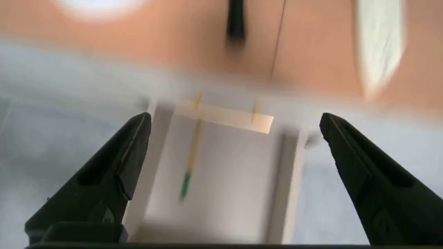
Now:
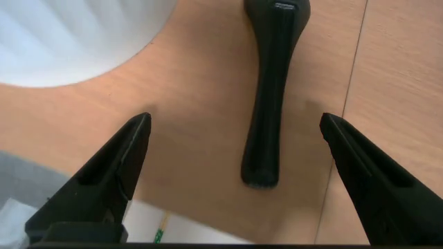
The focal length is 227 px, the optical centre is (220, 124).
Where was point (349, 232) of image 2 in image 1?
[290, 67]
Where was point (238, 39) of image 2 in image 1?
out of view
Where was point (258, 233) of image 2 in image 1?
[238, 73]
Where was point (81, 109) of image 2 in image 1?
[131, 26]
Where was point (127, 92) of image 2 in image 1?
[154, 14]
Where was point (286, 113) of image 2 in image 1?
[250, 13]
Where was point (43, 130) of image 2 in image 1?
[113, 39]
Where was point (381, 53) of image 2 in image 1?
out of view
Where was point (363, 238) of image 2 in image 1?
[300, 71]
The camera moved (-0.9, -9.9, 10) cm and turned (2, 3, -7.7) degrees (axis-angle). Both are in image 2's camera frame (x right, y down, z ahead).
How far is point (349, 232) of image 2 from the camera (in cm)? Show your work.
Same point in image 1: (290, 67)
Lens distortion: small
Corrected for the turn = (290, 67) rotated by (-2, -3, 7.7) degrees = (283, 85)
Disparity in y = 85 - 232 = -147 px
Pixels from centre = 85 - 124 = -39 px
Depth = (focal length × move down - pixels from centre × move ahead) / disparity = (227 × (-9.9) - (-39) × 10) / (-147) = (-2247.3 - (-390)) / (-147) = -1857.3 / (-147) = 12.6 cm
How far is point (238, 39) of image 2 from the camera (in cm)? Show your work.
Same point in image 1: out of view, so can't triangulate
Depth by eye ≈ 16.0 cm
